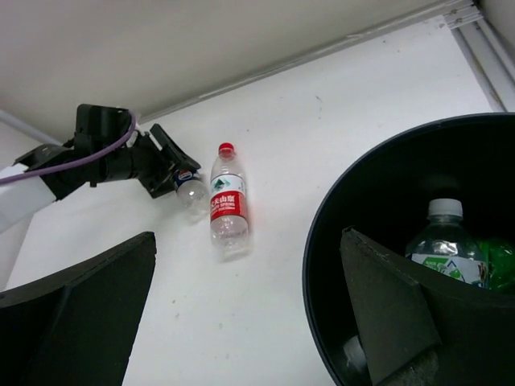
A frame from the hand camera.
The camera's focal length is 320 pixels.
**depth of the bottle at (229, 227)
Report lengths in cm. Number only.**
51.8

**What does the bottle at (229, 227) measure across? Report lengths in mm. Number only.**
59

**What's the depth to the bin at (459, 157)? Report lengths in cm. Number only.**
25.2

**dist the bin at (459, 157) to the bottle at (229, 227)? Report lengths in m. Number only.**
0.347

